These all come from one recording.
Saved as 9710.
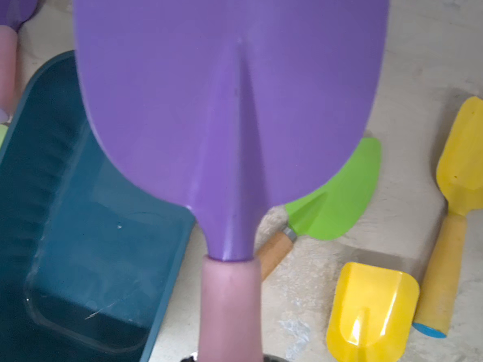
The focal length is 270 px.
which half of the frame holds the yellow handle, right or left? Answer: right
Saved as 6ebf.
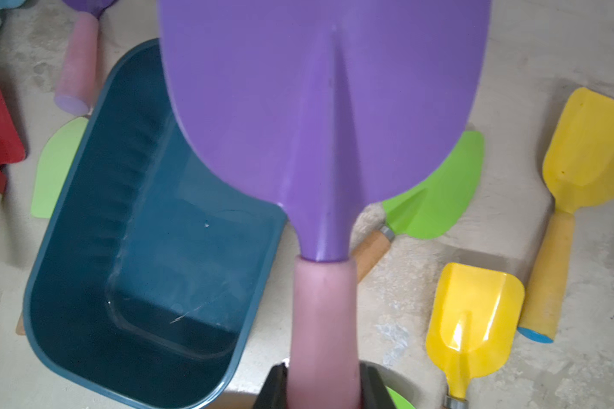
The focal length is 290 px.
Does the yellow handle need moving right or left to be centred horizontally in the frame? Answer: left
